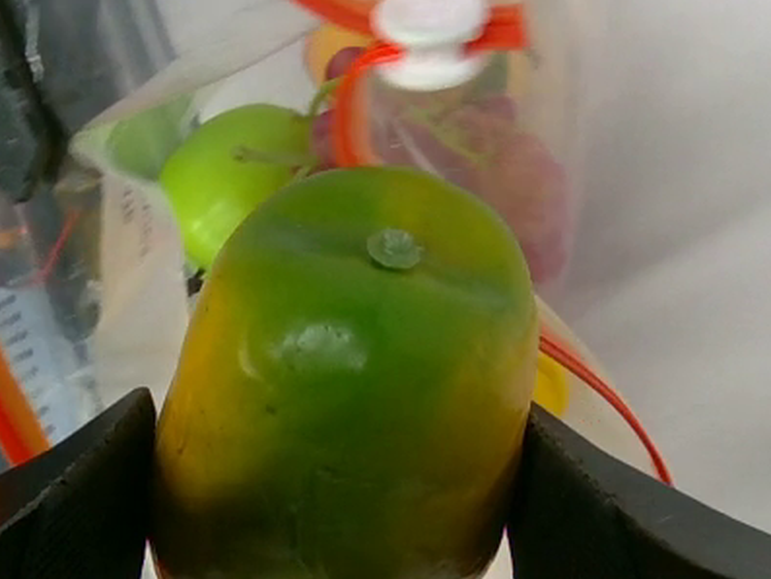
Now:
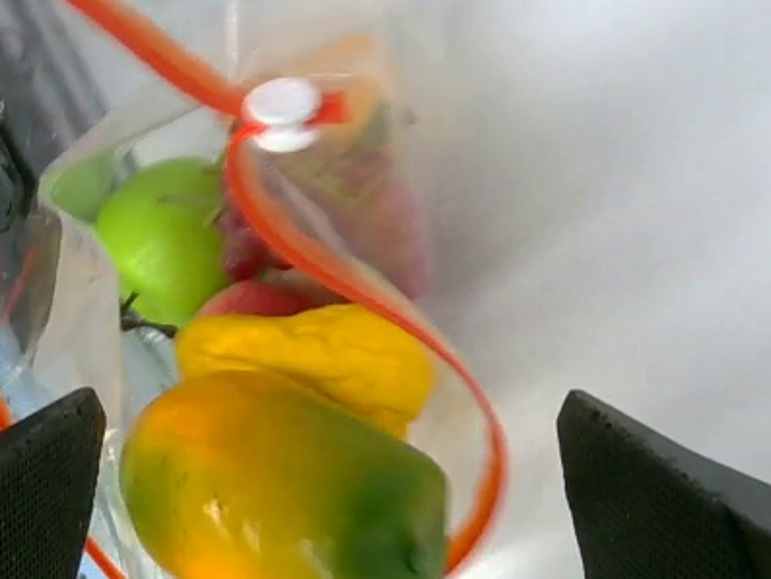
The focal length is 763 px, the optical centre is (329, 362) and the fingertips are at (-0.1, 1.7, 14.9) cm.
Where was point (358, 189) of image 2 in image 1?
[483, 143]
